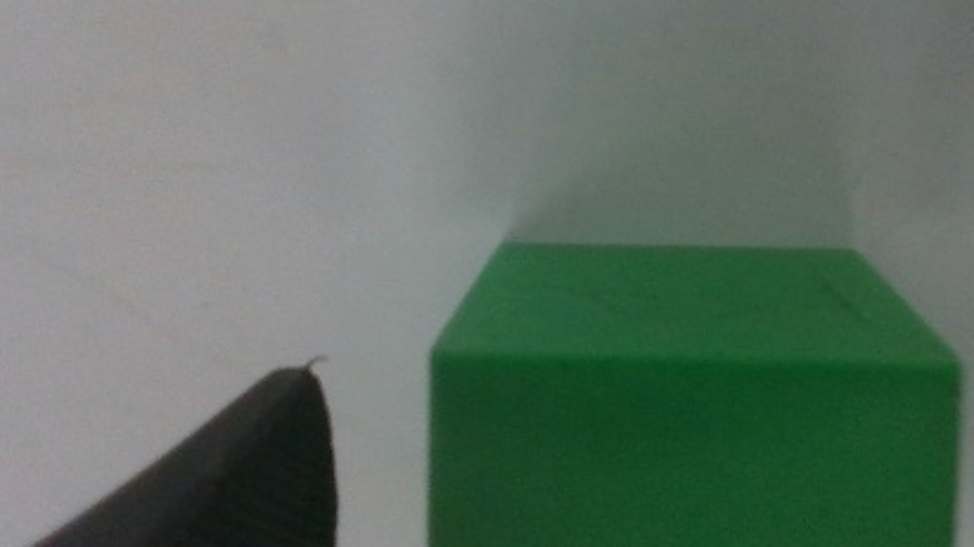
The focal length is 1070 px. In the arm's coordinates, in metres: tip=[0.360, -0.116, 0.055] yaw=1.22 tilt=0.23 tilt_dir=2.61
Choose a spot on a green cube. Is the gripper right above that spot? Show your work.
Green cube: pixel (693, 429)
Going straight down, the gripper lands at: (655, 445)
Gap right in the picture ≈ 0.003 m
Gap up in the picture ≈ 0.005 m
Picture right, in the arm's axes = (cos(yaw), sin(yaw)) = (cos(1.22), sin(1.22)) = (0.344, 0.939)
Picture up, in the arm's axes = (-sin(yaw), cos(yaw)) = (-0.939, 0.344)
Move = gap right × picture right + gap up × picture up = 0.003 × (0.344, 0.939) + 0.005 × (-0.939, 0.344) = (-0.004, 0.005) m
Target = tip + move = (0.360, -0.116) + (-0.004, 0.005) = (0.356, -0.111) m
Distance to move = √((-0.004)² + 0.005²) = 0.006 m
Lined up (within 0.02 m)? 0.006 < 0.02, so yes
